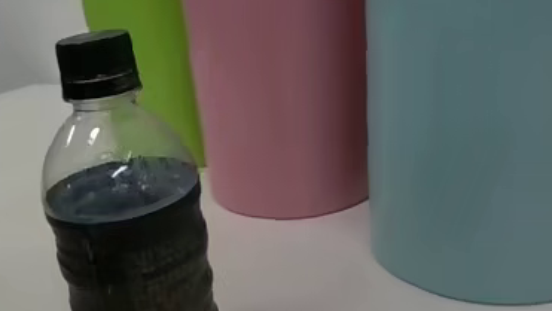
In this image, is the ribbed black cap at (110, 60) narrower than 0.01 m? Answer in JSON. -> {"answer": false}
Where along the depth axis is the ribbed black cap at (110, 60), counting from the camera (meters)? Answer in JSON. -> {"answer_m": 0.221}
